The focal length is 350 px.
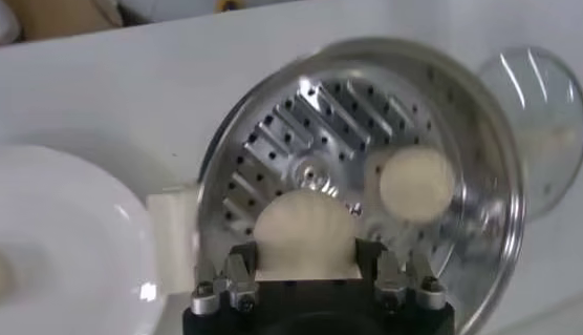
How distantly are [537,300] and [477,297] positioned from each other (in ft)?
1.42

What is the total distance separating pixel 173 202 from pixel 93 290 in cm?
26.9

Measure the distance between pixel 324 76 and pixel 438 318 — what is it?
24.1 cm

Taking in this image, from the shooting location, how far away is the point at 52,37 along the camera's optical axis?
1059 mm

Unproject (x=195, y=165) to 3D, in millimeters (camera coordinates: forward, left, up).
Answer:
(456, 126, 3)

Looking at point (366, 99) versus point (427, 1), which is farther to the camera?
point (427, 1)

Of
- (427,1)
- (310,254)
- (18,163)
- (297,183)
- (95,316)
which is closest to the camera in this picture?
(310,254)

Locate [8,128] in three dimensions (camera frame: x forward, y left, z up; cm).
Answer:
(40.1, 32.5, 4.4)

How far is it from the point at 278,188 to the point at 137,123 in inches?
8.61

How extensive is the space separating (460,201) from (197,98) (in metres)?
0.34

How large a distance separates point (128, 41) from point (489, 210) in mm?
449

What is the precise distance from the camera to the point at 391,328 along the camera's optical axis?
0.14 m

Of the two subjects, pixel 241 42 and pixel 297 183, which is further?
pixel 241 42

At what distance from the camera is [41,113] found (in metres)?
0.41

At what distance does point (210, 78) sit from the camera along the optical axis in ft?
1.48

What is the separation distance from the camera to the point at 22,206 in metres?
0.41

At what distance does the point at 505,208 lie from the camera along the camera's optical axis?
322 millimetres

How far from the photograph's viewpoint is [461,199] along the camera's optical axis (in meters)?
0.37

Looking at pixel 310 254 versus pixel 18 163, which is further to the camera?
pixel 18 163

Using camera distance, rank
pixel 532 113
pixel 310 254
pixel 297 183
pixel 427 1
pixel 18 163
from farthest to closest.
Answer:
pixel 532 113 > pixel 427 1 > pixel 18 163 > pixel 297 183 > pixel 310 254

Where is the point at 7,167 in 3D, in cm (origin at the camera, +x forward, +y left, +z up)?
(39.1, 31.8, 0.0)

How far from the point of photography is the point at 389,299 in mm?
147

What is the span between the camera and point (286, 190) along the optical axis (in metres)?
0.34
